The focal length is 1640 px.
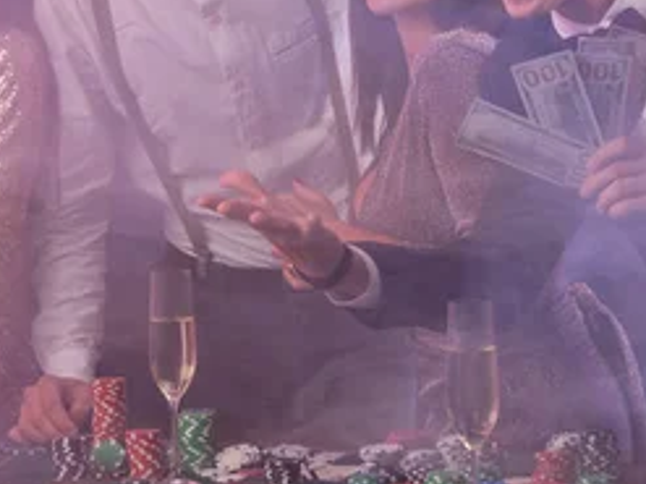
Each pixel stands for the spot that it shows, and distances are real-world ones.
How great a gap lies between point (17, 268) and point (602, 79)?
140 cm

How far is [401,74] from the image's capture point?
3.28m

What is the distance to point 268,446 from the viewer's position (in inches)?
109

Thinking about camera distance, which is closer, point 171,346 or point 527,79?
point 171,346

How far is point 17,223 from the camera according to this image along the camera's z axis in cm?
364

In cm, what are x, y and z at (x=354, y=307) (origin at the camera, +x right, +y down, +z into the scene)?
(6, 13, 334)

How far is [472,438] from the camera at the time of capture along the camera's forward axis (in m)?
2.06

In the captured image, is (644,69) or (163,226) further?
(163,226)

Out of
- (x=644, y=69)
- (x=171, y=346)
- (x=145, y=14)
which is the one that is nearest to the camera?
(x=171, y=346)

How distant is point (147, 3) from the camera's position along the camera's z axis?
351 cm

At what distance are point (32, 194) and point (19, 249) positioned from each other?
0.41 feet

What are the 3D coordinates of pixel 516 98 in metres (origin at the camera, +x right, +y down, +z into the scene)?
(0.37, -0.27, 3.12)

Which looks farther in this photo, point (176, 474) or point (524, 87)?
point (524, 87)

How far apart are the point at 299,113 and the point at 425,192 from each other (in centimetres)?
35

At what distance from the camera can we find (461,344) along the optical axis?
6.82ft

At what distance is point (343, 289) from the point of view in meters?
3.33

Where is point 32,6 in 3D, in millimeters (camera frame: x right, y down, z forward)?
(-644, -523, 3650)

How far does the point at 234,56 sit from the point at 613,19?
874 mm

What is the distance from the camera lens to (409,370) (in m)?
3.27

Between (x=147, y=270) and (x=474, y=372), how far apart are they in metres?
1.62

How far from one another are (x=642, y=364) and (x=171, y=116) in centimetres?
115

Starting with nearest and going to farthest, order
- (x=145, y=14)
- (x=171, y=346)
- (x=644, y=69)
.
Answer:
(x=171, y=346)
(x=644, y=69)
(x=145, y=14)

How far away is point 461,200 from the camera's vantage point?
3204 millimetres
